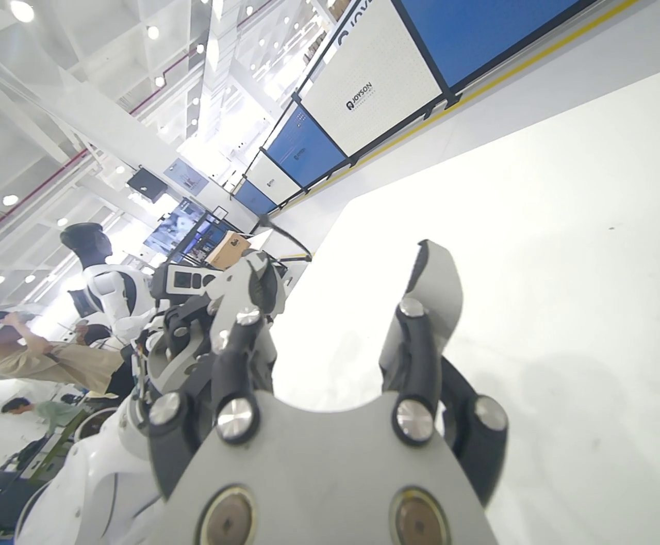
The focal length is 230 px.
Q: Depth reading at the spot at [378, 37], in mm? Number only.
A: 1866
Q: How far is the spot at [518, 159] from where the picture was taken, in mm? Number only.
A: 333
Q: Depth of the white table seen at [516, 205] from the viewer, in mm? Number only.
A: 292
